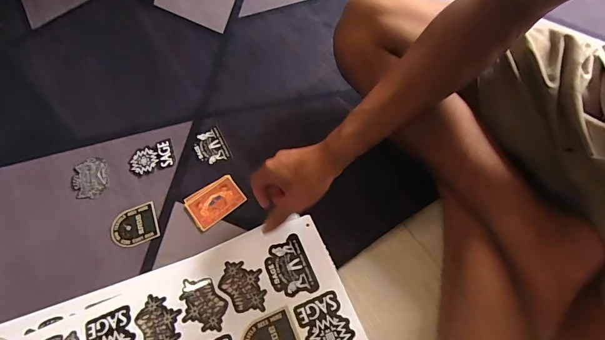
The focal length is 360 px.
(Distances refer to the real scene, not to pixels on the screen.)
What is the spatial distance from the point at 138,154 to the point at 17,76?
0.318 metres

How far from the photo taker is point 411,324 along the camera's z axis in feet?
1.576

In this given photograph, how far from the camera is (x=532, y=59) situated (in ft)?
1.400

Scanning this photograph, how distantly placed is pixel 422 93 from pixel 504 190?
6.59 inches

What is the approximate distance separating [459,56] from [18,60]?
0.795 m

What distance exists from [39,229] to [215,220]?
272 mm

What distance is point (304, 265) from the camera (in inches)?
18.52

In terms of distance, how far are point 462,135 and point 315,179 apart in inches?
7.86

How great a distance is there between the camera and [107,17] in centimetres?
72.1

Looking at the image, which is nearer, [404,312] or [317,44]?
[404,312]

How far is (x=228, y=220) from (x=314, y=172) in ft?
0.637

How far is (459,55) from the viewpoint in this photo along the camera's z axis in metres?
0.375

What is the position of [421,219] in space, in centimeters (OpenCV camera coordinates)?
(17.5, 7.3, 52.5)

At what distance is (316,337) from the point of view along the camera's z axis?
16.98 inches

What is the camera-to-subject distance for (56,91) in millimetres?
649

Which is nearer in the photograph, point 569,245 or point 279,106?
point 569,245

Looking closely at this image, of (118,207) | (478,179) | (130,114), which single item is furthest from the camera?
(130,114)

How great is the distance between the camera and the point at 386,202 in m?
0.570

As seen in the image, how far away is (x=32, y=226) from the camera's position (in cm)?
54.7

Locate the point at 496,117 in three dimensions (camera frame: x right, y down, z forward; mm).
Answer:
(244, -66, 449)

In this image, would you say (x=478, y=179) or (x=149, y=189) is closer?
(x=478, y=179)

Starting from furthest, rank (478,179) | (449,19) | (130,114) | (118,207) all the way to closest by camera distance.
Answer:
(130,114) → (118,207) → (478,179) → (449,19)

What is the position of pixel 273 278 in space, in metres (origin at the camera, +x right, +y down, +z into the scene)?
(-0.038, 0.141, 0.463)
